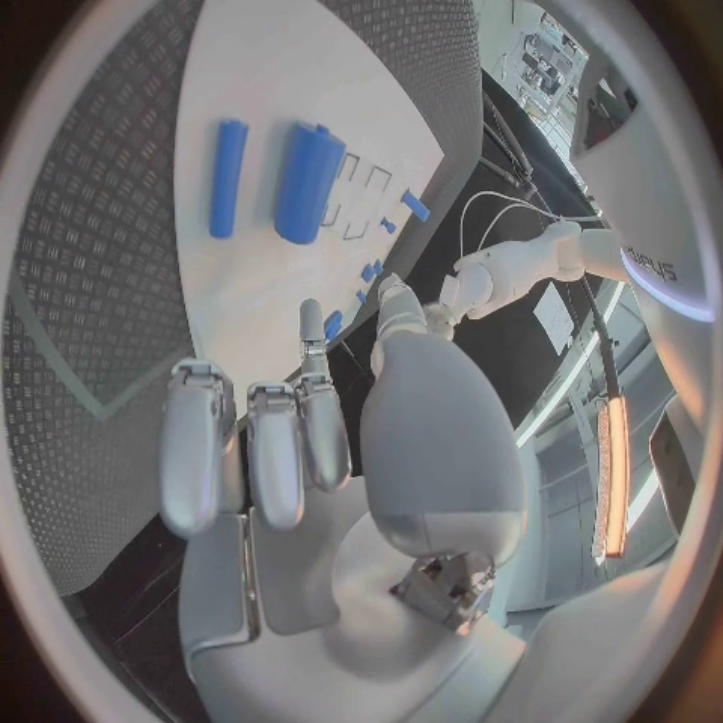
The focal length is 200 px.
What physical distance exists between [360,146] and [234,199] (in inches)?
4.78

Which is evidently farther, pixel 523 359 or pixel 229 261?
pixel 523 359

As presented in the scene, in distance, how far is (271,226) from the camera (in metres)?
0.132

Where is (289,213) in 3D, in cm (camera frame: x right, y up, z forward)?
(-4.1, 7.6, 11.2)

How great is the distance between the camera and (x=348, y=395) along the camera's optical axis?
3.696 ft

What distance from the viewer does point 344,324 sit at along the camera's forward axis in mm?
501

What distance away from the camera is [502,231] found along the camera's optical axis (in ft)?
1.963

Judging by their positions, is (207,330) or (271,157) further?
(207,330)

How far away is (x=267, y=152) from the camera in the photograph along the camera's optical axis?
8.8 centimetres

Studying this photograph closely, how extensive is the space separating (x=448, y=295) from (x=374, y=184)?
11.59 inches

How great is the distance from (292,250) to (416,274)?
2.577ft

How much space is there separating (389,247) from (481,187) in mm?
550

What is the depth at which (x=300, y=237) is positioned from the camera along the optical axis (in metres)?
0.124

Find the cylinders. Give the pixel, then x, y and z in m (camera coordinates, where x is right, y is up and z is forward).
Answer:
(308, 183), at (-0.028, 0.085, 0.101)

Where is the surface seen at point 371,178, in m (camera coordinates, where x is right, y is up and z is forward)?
(0.015, 0.133, 0.155)

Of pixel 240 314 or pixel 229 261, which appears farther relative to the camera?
pixel 240 314

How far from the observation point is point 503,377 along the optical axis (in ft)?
3.044

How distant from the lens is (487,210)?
1.929 feet
